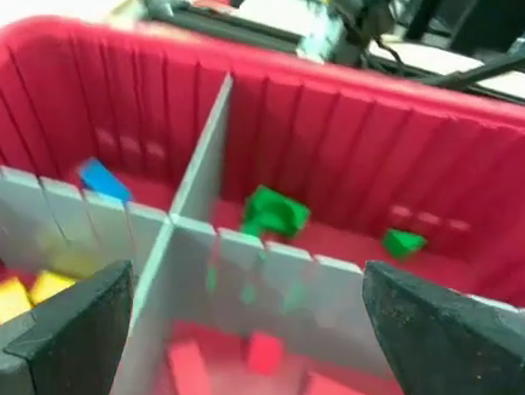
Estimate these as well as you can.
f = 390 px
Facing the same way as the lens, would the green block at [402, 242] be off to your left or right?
Right
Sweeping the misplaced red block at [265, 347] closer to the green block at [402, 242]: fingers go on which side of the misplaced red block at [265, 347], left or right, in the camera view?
Left
